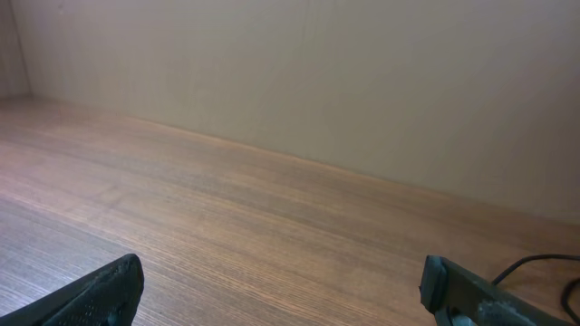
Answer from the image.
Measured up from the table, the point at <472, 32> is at 29.3 cm.
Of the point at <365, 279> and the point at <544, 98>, the point at <365, 279> is lower.
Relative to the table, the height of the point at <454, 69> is 23.3 cm.
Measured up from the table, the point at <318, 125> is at 8.1 cm.
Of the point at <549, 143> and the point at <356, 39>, the point at <356, 39> is higher.
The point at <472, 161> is 7.6 cm above the table.
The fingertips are 19.3 cm off the table.
